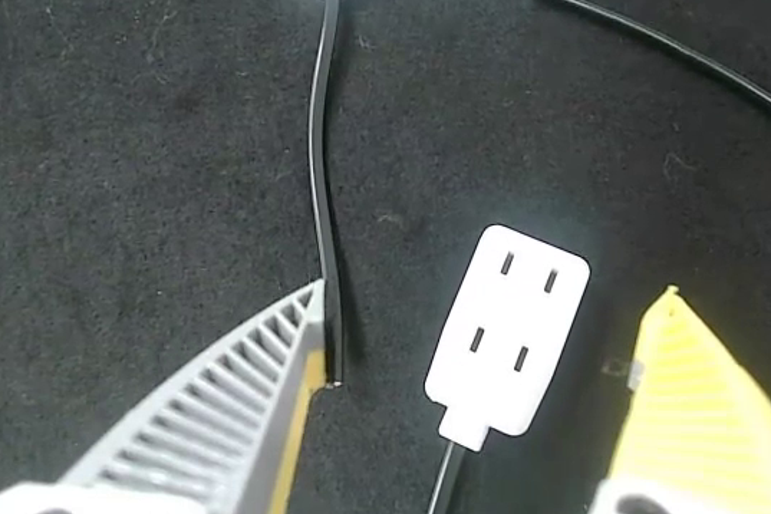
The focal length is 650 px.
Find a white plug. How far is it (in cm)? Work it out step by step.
Location: (520, 293)
Endpoints: (461, 444), (541, 241)
Span in the image = √((541 − 461)² + (444 − 241)²) = 218 px
Physical span ≈ 5.5 cm
Depth = focal length × physical span ÷ span in the image = 650 × 5.5 ÷ 218 = 16.4 cm
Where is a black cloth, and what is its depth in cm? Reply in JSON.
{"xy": [121, 27], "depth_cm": 22.3}
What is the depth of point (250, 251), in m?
0.196
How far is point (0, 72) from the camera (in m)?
0.222
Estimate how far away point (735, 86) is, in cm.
20.0
